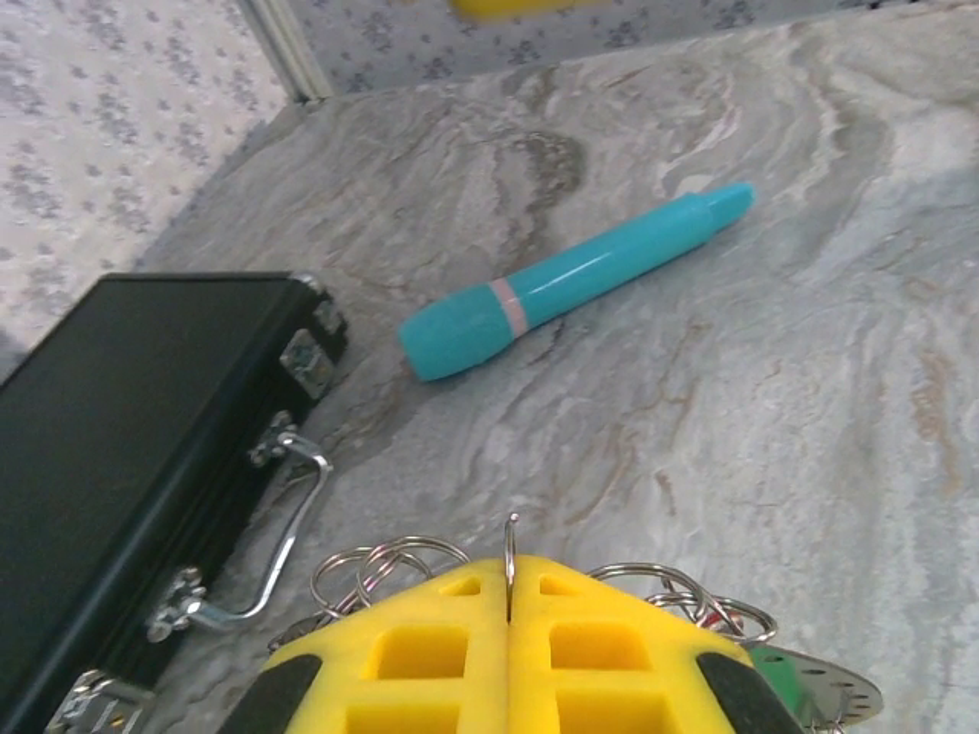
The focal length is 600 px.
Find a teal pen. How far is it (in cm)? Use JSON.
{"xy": [467, 328], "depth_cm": 33.9}
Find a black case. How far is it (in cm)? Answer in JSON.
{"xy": [138, 409], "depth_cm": 33.1}
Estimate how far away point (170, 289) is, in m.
0.403
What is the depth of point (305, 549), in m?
0.320
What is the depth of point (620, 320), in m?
0.359
